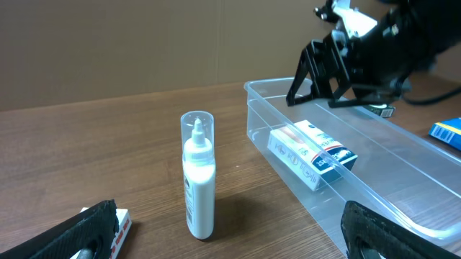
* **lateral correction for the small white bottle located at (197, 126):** left
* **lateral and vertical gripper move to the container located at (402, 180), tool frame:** 23.1 cm to the right, then 12.5 cm down
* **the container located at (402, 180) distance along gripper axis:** 17.9 cm
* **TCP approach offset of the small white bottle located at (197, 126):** 11.2 cm
